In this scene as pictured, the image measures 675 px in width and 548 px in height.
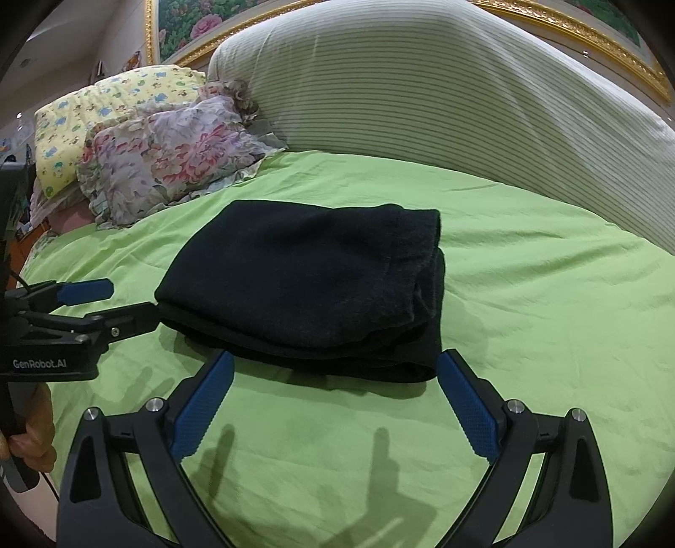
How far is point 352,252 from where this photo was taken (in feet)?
0.62

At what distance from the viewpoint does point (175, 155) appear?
0.41 metres

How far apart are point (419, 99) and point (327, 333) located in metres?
0.40

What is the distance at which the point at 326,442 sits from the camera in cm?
14.3

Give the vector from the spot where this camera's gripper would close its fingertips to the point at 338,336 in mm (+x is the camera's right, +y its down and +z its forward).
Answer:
(2, -1, 28)

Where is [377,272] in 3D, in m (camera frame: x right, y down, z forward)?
(0.030, -0.005, 0.175)

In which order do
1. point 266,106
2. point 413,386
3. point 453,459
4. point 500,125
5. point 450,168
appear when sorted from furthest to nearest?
1. point 266,106
2. point 450,168
3. point 500,125
4. point 413,386
5. point 453,459

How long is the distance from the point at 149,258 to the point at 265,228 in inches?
9.15

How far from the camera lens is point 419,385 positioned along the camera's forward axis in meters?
0.17

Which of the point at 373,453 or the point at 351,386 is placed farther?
the point at 351,386

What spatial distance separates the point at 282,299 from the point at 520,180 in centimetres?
42.7

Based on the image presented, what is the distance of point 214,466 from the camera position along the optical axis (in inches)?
5.00

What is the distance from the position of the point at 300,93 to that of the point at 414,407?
1.790 feet

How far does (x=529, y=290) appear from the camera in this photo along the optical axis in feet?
0.73

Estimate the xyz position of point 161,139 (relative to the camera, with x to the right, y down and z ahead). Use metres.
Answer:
(-0.356, -0.292, 0.389)

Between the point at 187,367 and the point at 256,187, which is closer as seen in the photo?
the point at 187,367

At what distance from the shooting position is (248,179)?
47.2cm

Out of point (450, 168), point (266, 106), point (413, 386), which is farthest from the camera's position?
point (266, 106)

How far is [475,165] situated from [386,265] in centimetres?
33.0

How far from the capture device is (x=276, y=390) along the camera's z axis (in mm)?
172

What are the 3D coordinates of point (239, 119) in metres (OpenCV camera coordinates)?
(-0.220, -0.376, 0.493)

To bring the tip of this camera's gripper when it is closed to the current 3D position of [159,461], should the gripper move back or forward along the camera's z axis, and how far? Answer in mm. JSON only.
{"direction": "back", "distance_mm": 86}

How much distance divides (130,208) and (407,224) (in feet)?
1.71

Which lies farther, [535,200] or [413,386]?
[535,200]

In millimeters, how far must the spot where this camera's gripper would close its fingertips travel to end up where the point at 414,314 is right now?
58

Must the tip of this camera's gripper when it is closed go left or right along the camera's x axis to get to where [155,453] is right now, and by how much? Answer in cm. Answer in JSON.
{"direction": "left", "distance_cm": 4.9}

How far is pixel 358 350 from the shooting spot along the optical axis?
0.16 meters
